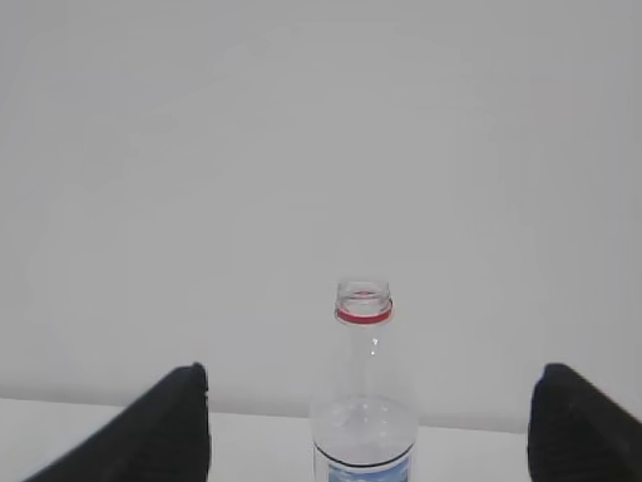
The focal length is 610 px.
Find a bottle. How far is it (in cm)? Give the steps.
Location: (364, 423)
Edge pixels: (312, 432), (416, 432)
Size in the image = 416 - 312 = 104 px
True size ≈ 6.0 cm
Depth = focal length · true size / size in the image = 610 · 6.0 / 104 = 35.2 cm
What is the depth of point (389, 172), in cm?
48.8
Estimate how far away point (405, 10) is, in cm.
43.8
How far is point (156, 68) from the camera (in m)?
0.476
